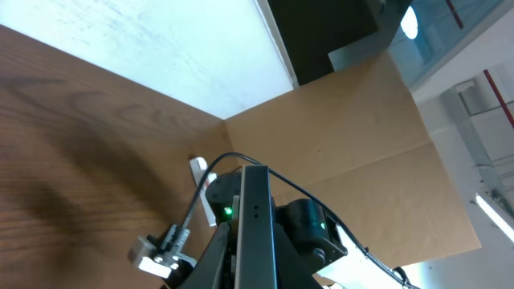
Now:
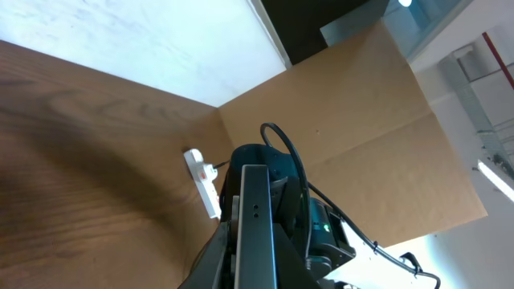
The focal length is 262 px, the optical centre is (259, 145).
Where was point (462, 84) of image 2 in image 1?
[462, 117]
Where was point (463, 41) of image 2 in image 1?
[465, 76]
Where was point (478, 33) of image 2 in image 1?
[479, 70]
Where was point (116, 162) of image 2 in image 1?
[128, 162]
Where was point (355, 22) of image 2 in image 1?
[362, 51]
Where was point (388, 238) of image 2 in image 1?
[382, 261]
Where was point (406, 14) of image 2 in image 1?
[411, 46]
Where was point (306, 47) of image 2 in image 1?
[314, 70]
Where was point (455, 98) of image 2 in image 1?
[455, 130]
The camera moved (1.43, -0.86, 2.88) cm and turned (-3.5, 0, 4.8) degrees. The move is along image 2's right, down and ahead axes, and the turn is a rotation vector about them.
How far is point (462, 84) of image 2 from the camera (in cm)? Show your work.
In image 1: (462, 117)
Lens distortion: small
Without the rotation = (462, 117) rotated by (3.5, 0, -4.8) degrees = (460, 84)
Parallax in x = 460 - 462 = -2 px, too small to triangulate
Depth by eye ≈ 285.1 cm
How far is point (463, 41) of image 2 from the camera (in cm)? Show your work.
In image 1: (465, 76)
Lens distortion: small
Without the rotation = (465, 76) rotated by (3.5, 0, -4.8) degrees = (462, 41)
Parallax in x = 462 - 463 = -1 px, too small to triangulate
Depth by eye ≈ 225.6 cm
